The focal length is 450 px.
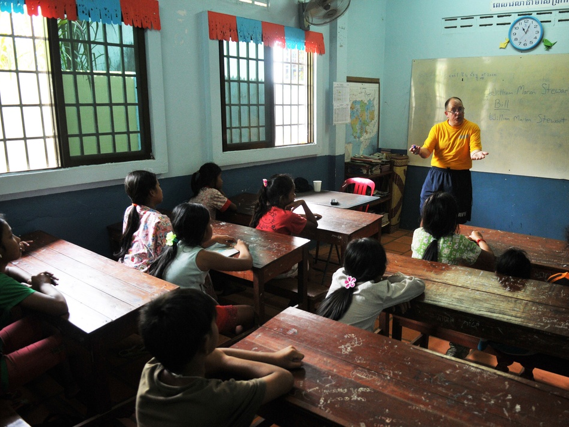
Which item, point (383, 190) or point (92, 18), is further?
point (383, 190)

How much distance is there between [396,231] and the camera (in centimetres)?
572

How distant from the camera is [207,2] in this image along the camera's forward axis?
3.65 metres

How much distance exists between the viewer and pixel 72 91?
2.99m

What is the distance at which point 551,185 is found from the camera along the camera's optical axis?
4704 mm

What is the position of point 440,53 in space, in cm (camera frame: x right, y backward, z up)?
(181, -513, 185)

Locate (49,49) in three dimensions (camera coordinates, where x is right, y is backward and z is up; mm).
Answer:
(-1485, -2841, 1039)

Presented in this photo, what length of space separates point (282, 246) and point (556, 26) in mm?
3830

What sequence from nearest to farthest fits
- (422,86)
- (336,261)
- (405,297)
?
(405,297)
(336,261)
(422,86)

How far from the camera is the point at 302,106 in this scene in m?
4.79

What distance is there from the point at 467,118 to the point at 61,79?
413 centimetres

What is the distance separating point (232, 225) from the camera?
309cm

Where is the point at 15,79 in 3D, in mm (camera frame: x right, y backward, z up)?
(-1650, -2759, 821)

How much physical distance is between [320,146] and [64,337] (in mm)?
3535

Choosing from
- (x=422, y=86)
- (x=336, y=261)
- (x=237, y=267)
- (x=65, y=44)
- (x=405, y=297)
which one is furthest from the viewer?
(x=422, y=86)

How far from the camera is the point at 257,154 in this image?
13.8 feet

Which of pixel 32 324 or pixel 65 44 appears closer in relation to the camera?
pixel 32 324

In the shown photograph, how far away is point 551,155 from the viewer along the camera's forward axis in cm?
465

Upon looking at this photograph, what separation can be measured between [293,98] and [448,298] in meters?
3.29

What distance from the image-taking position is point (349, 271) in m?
1.87

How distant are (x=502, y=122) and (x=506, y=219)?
3.56 feet

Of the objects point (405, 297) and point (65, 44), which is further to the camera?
point (65, 44)

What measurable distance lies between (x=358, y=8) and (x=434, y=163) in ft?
7.40
